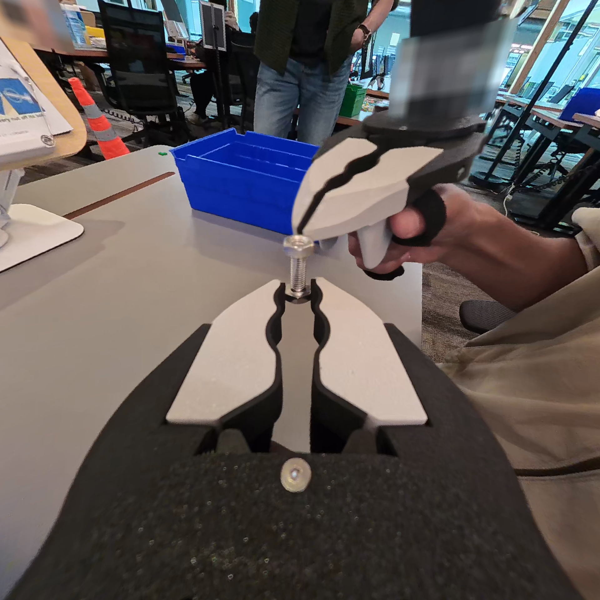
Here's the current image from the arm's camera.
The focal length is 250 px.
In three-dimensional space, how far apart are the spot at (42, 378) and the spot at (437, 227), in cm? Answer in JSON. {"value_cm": 35.6}
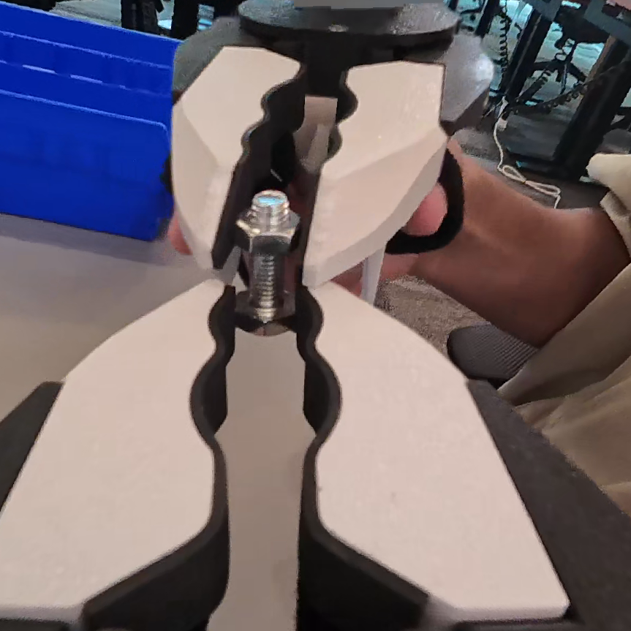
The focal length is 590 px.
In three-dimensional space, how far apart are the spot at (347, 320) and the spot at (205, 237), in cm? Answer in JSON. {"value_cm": 3.4}
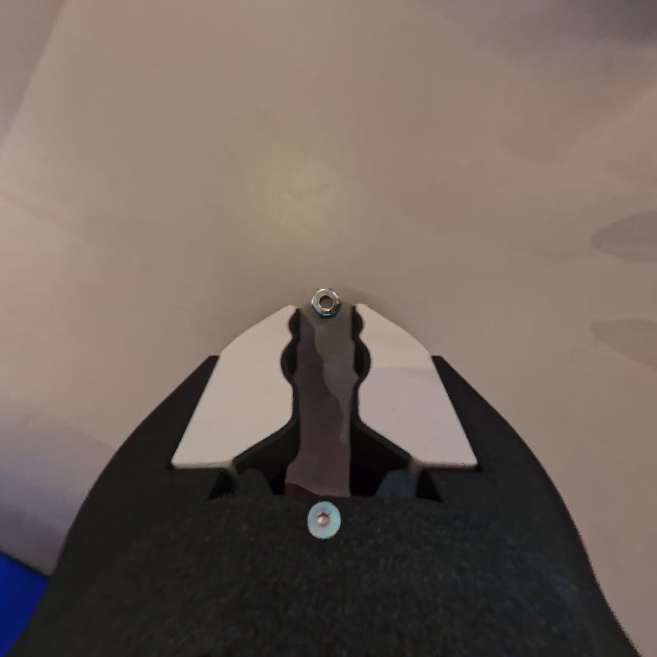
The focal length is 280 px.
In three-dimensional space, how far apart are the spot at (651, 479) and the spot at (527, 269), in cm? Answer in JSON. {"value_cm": 13.2}
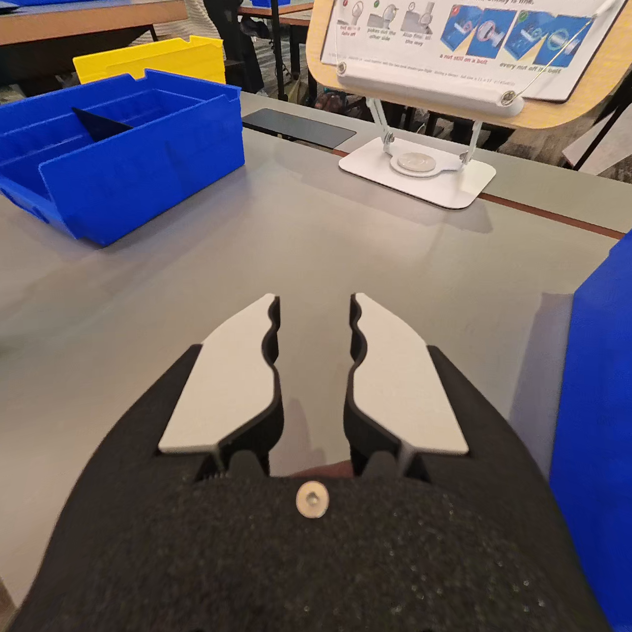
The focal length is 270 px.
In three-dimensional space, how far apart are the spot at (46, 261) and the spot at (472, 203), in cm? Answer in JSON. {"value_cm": 55.9}
